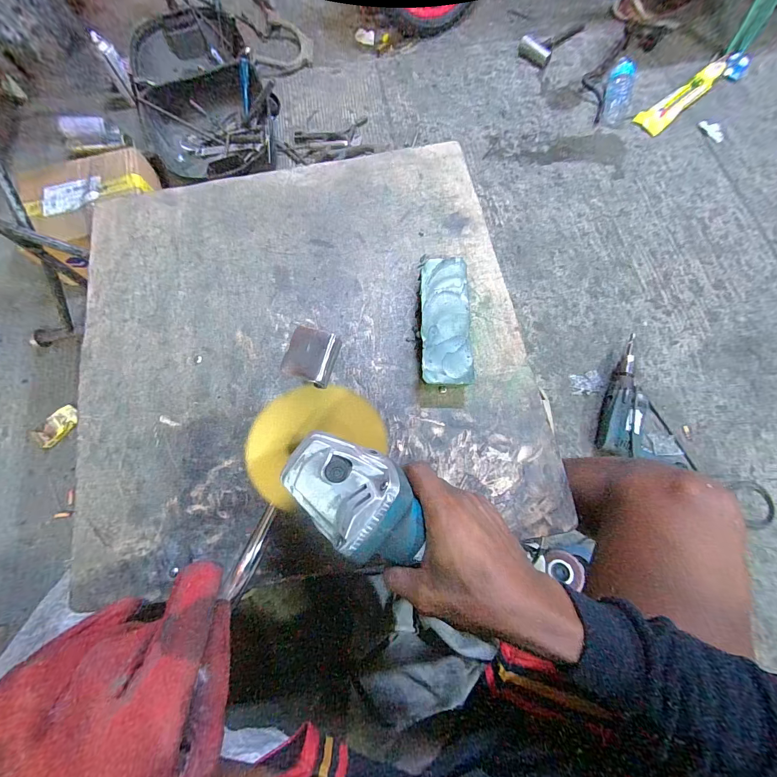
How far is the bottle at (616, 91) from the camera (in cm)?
115.1
